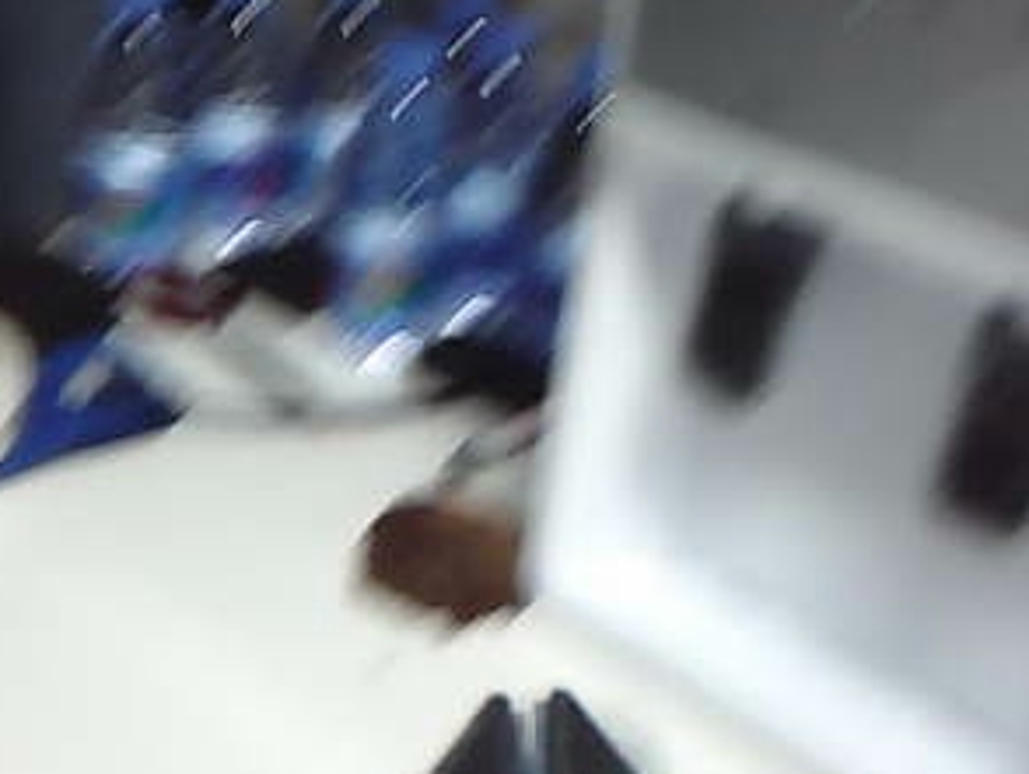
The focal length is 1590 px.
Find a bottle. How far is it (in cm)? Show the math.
Pixel: (397, 162)
Endpoints: (366, 367), (413, 34)
Span in pixels = √((413 − 366)² + (367 − 34)²) = 336 px
Actual span ≈ 18.0 cm
Distance = focal length × actual span / span in pixels = 1590 × 18.0 / 336 = 85.2 cm
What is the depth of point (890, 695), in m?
0.615
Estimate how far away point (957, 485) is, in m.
0.513
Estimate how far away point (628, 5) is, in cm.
54.1
